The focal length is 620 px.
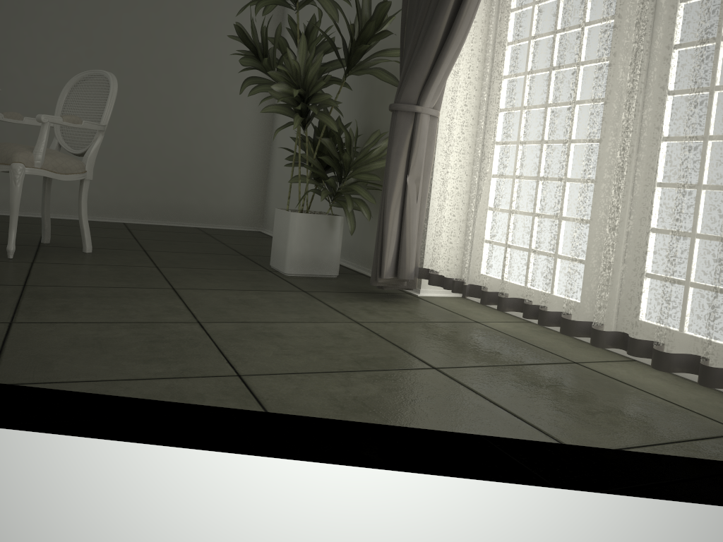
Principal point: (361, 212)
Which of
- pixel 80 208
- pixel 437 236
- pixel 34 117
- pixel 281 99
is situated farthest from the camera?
pixel 34 117

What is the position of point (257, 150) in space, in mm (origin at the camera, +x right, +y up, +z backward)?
(-985, 581, -5894)

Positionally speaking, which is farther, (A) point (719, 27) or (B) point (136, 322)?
(B) point (136, 322)

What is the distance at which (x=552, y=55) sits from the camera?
2459 mm

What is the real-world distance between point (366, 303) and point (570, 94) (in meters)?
1.29

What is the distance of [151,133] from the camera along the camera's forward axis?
18.0 ft

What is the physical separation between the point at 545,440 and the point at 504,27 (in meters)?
1.80

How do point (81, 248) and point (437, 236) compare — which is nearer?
point (437, 236)

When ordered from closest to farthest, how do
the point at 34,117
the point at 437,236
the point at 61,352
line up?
1. the point at 61,352
2. the point at 437,236
3. the point at 34,117

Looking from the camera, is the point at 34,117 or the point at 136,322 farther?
the point at 34,117

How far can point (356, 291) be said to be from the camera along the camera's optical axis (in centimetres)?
319

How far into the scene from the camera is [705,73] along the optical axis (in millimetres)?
1756

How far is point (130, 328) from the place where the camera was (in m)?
2.04

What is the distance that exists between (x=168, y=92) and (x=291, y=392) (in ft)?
14.7

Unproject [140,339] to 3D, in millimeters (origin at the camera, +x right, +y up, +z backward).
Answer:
(-684, -393, -1927)

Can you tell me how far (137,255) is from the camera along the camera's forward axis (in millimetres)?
3613

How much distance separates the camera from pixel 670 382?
2.06 meters

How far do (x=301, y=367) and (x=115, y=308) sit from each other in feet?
2.87

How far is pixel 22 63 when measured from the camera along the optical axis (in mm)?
5027

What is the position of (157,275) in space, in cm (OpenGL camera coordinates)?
(-100, -31, -304)

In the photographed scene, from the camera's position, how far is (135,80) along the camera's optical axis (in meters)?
5.39

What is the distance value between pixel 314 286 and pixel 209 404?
1740 millimetres

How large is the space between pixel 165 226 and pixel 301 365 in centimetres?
394
